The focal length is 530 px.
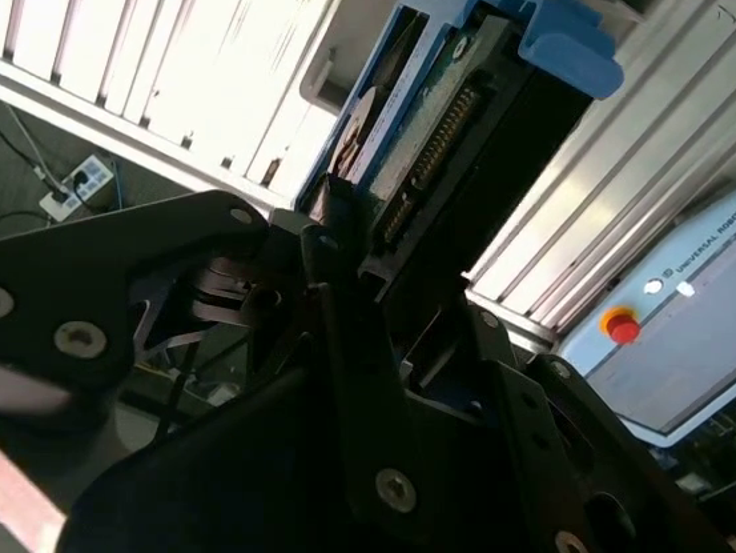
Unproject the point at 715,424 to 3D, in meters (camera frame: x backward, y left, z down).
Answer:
(-1.791, -1.151, 0.490)

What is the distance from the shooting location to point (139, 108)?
45.6 cm

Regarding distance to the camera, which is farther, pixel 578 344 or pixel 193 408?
pixel 193 408

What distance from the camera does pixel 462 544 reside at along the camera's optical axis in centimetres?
7.1

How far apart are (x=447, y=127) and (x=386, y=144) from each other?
40mm

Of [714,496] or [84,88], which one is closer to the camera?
[84,88]

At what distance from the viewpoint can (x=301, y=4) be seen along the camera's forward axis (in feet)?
1.357

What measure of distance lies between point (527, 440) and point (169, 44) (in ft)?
1.472

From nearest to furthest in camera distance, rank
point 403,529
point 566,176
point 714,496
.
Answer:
point 403,529, point 566,176, point 714,496

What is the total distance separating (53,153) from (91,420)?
1.530 meters

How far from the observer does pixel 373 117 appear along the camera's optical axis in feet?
0.571

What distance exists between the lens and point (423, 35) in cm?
14.7

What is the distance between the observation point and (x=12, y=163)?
52.99 inches

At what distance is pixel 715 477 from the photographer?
1.958m

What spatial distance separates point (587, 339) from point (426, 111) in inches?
19.79

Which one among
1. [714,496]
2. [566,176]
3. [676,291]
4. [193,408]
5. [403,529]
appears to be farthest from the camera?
[714,496]

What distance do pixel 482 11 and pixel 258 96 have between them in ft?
1.213

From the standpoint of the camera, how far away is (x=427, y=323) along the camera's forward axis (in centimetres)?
12.4

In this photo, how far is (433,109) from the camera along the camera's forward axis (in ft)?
0.390

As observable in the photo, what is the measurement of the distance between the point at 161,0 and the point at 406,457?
1.479ft

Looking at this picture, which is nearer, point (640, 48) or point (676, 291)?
point (640, 48)

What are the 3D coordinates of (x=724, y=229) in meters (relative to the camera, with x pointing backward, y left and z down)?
(-0.497, -0.330, -0.043)

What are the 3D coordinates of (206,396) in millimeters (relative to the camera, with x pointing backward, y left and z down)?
(-1756, 540, 401)
